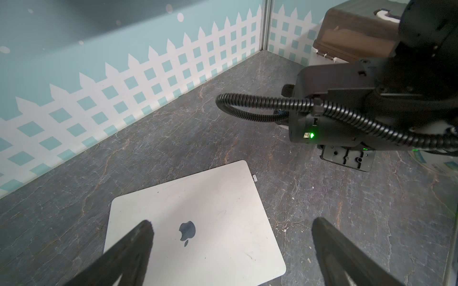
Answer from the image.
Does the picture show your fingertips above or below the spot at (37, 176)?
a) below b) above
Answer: a
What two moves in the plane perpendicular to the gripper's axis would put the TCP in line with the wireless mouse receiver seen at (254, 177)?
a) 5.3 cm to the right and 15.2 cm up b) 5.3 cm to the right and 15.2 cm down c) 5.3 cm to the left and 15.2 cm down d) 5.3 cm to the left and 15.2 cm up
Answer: b
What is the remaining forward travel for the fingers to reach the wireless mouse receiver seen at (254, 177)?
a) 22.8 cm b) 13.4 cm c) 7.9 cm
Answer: a
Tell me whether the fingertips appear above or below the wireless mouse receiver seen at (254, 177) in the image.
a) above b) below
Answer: b
